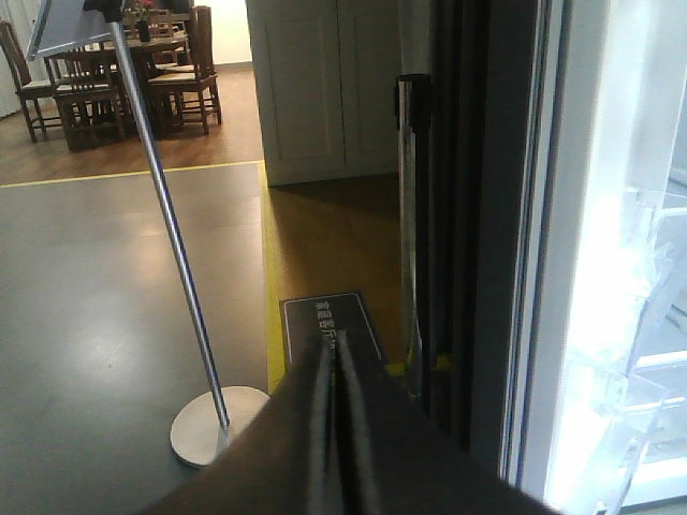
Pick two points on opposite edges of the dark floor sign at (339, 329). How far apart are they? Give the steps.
Physical size ≈ 28.9 cm
Endpoints: (284, 333), (372, 327)
Size in pixels = √((372 − 284)² + (333 − 327)²) = 88 px
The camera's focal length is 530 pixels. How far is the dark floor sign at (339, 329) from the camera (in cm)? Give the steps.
Distance from the camera = focal length × physical size / size in pixels = 530 × 28.9 / 88 = 174.1 cm
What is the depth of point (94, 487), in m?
1.23
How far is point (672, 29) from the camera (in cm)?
57.3
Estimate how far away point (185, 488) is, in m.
0.06
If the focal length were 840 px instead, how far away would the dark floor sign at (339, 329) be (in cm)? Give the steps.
Distance from the camera = focal length × physical size / size in pixels = 840 × 28.9 / 88 = 275.9 cm
